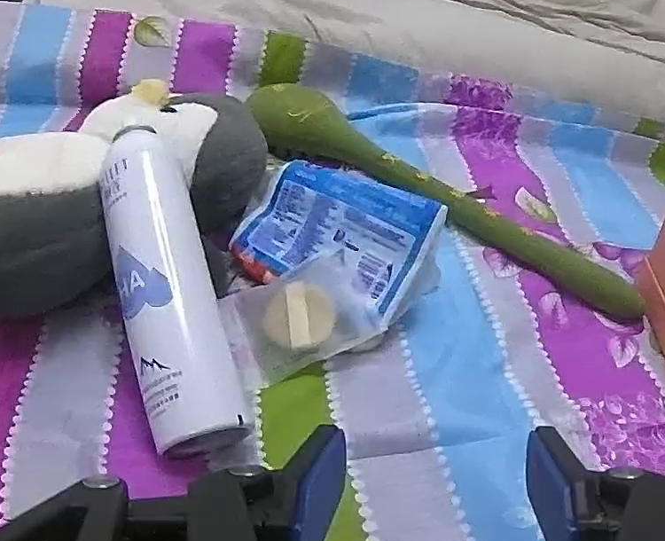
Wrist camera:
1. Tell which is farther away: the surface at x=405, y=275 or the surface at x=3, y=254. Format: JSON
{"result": "surface at x=405, y=275"}
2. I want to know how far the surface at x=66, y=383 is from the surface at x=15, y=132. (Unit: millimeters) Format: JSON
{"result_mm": 365}
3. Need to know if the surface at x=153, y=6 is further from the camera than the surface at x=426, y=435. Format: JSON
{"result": true}
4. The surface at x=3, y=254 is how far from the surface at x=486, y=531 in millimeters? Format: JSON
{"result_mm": 330}
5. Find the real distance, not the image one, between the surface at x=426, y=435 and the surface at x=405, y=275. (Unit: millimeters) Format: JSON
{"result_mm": 117}
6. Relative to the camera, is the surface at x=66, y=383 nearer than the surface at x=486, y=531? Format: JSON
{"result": false}
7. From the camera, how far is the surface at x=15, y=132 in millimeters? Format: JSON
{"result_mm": 645}
